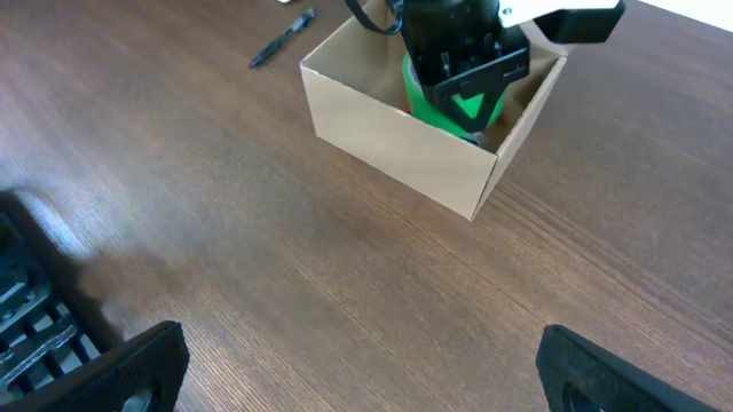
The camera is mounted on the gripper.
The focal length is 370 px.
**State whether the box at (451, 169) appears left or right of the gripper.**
Right.

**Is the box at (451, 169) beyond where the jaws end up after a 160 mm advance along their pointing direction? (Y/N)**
Y.

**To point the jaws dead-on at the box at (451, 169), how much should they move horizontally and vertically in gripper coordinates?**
Right 71 mm, then down 30 mm.

